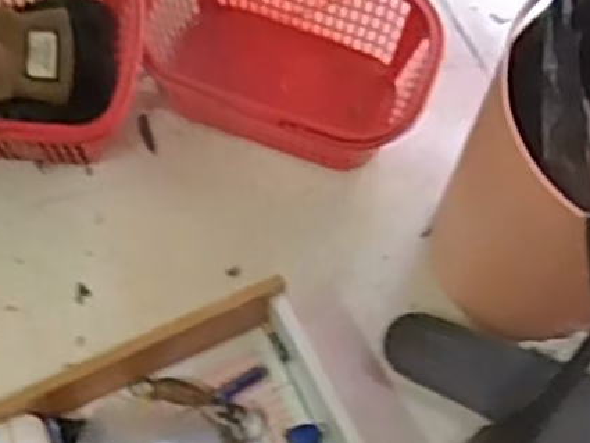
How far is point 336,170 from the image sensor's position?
0.956m

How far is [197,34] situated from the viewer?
1040mm

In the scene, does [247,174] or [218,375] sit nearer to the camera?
[218,375]

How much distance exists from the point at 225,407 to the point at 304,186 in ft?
0.803

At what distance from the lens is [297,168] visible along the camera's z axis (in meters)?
0.957

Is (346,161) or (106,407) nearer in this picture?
(106,407)

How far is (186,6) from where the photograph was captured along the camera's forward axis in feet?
3.232

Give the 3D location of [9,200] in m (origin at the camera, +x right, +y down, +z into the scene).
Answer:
(-0.284, -0.020, 0.934)

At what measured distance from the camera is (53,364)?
0.865 metres

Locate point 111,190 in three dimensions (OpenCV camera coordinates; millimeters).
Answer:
(-183, -29, 941)

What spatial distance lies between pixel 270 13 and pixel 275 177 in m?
0.187

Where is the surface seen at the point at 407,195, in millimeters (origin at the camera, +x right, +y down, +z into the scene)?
(112, -25, 958)

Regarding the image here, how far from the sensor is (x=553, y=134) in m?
0.660

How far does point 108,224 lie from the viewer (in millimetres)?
928

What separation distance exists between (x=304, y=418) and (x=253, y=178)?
9.91 inches

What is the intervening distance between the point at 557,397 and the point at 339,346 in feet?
0.666

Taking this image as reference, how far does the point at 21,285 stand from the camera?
35.37 inches

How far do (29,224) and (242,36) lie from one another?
30.2cm

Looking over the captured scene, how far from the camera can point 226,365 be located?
2.790 feet

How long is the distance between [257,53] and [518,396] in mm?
444
